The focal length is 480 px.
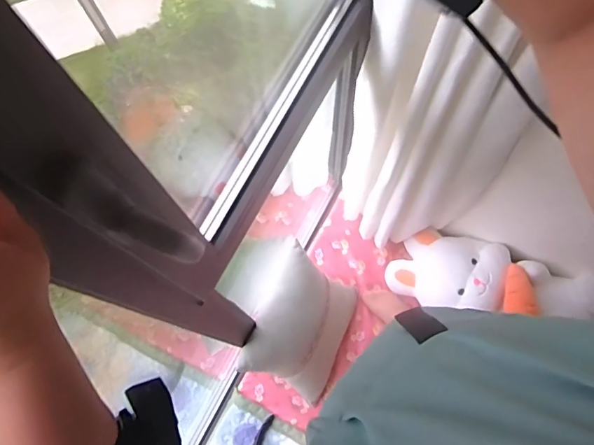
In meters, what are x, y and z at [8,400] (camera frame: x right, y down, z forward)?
(-0.181, 0.112, 0.300)

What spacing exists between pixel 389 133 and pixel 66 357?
0.823m

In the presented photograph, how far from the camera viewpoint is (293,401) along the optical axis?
1.447m

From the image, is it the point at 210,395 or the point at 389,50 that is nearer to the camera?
the point at 389,50

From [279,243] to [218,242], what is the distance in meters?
0.668

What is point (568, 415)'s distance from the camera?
0.235 m

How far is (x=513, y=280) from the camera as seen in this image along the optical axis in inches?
52.27

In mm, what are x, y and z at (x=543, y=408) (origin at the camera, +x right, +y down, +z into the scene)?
(126, 95, 245)

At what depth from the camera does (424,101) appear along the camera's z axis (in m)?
0.861

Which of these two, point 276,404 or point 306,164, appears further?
point 306,164

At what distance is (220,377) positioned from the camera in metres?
1.484

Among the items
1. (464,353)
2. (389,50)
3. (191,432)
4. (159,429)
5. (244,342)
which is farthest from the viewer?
(191,432)

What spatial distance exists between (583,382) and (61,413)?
0.312 metres

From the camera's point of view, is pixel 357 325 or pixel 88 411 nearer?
pixel 88 411

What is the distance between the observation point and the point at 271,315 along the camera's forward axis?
4.170 feet

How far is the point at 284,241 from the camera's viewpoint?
1338mm

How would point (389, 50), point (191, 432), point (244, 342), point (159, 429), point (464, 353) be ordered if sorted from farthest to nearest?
point (191, 432) → point (244, 342) → point (389, 50) → point (159, 429) → point (464, 353)

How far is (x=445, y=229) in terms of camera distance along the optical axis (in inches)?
60.38

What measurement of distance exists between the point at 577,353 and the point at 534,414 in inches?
1.62

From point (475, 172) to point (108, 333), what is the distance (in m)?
1.173

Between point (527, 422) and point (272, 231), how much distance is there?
4.527 ft

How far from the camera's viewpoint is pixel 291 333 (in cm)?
129.3

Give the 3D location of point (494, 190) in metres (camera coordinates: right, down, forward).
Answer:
(0.535, -0.086, 1.295)
